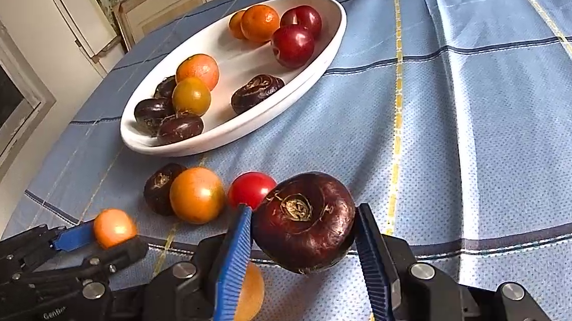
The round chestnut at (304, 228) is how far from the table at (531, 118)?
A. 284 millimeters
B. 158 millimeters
B. 158 millimeters
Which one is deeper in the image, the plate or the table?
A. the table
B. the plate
B. the plate
